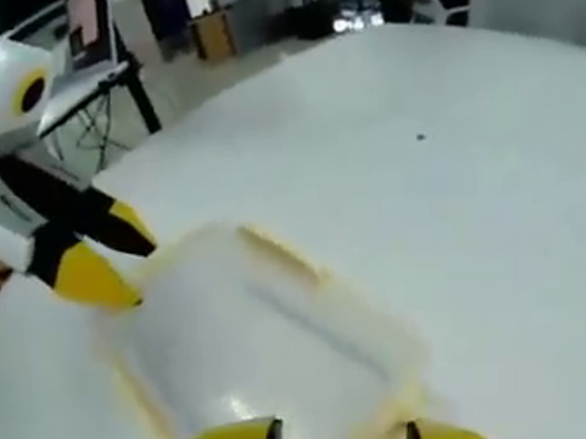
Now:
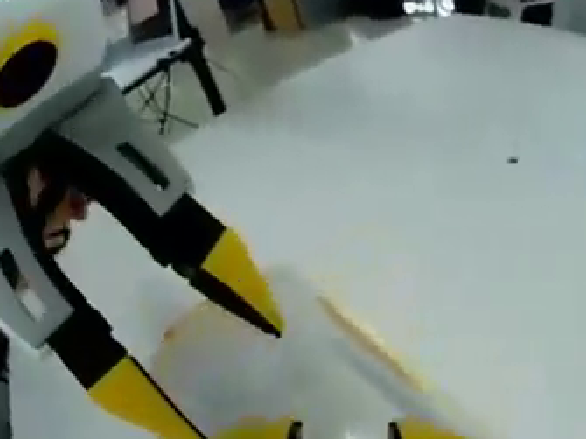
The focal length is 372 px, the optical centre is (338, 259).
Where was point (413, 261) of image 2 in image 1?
[338, 230]
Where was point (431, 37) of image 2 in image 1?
[354, 45]
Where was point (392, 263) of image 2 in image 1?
[319, 234]
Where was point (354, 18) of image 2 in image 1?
[284, 39]
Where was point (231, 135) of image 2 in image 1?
[168, 147]
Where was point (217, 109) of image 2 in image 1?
[153, 128]
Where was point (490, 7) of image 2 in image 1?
[416, 17]
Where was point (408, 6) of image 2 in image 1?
[338, 24]
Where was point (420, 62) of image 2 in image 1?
[343, 68]
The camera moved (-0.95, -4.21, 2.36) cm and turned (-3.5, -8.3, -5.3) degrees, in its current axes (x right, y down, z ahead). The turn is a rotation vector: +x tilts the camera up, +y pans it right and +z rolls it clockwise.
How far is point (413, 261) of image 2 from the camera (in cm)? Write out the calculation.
In image 1: (338, 230)
Lens distortion: small
Corrected for the turn = (338, 230) rotated by (3.5, 8.3, 5.3) degrees = (396, 209)
Shift in y = 209 - 261 = -52 px
Pixels from centre = 209 - 259 = -50 px
Depth = (focal length * move down - pixels from centre * move ahead) / shift = (372 * (-4.21) - (-50) * 2.36) / (-52) = (-1566.12 - (-118)) / (-52) = -1448.12 / (-52) = 27.8 cm
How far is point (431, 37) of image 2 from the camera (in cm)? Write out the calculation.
In image 1: (354, 45)
Lens distortion: too large to triangulate
Depth ~ 68.2 cm
